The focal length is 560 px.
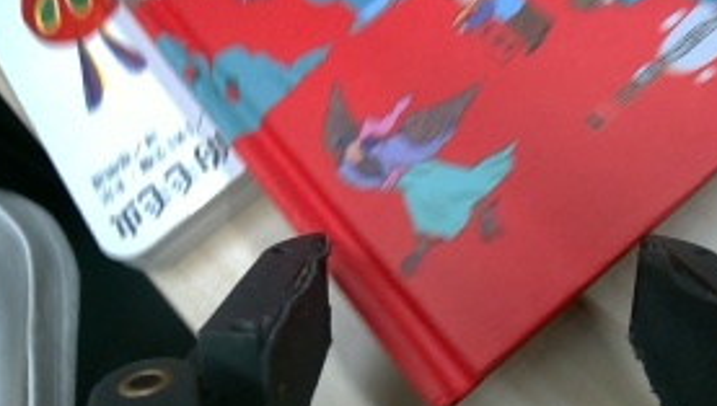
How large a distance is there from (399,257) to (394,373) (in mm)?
37

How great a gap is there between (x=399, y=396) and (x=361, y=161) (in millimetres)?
50

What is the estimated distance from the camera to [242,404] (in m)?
0.068

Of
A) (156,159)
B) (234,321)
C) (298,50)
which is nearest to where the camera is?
(234,321)

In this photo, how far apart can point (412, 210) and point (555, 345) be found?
4.4 centimetres

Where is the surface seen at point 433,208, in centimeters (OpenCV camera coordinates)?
(1.3, 0.1, 9.4)

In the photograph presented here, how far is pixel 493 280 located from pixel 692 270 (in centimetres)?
2.8

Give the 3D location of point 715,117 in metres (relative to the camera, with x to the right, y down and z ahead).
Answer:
(0.055, -0.013, 0.081)

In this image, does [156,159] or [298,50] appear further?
[156,159]

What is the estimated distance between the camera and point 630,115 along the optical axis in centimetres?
8.7

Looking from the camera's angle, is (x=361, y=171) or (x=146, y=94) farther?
(x=146, y=94)

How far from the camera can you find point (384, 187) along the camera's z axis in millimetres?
98

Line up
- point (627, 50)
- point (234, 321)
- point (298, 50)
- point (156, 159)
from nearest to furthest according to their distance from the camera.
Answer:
1. point (234, 321)
2. point (627, 50)
3. point (298, 50)
4. point (156, 159)

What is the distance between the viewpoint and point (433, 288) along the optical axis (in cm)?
8.8

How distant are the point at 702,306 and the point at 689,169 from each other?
25 millimetres

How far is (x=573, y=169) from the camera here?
8.7 cm

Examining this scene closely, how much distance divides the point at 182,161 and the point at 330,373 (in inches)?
2.41

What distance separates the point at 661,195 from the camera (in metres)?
0.081

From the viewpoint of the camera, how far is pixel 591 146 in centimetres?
8.8

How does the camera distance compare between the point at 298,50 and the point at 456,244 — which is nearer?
the point at 456,244

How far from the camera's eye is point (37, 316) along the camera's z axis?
0.182 metres

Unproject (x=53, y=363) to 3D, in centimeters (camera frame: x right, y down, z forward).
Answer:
(-9.0, 4.8, 17.8)

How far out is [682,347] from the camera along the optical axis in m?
0.068
